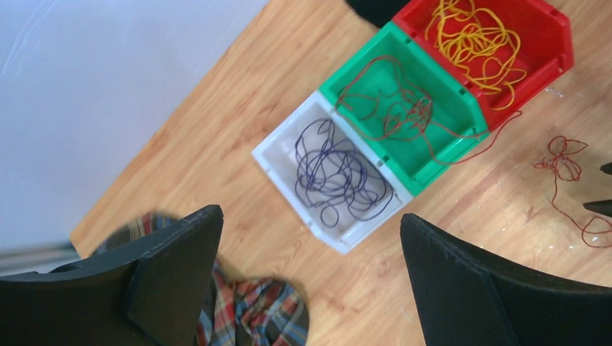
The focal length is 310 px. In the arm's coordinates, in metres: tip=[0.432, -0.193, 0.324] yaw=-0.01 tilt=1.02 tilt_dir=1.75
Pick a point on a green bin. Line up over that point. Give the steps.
Green bin: at (442, 95)
Where the gripper would land: (371, 214)
Error right in the image ~ 0.089 m
Error up in the image ~ 0.148 m
Image right, in the arm's axes = (cos(yaw), sin(yaw)) = (cos(-0.01), sin(-0.01)) = (1.000, -0.010)
Image up, in the arm's axes = (-sin(yaw), cos(yaw)) = (0.010, 1.000)
Move = error right * image right + error up * image up = 0.089 * (1.000, -0.010) + 0.148 * (0.010, 1.000) = (0.090, 0.147) m
New position = tip + move = (0.432, -0.193) + (0.090, 0.147) = (0.522, -0.046) m
Distance to move = sqrt(0.090**2 + 0.147**2) = 0.172 m
Lined up before moving (within 0.02 m)? 0.172 >= 0.02, so no
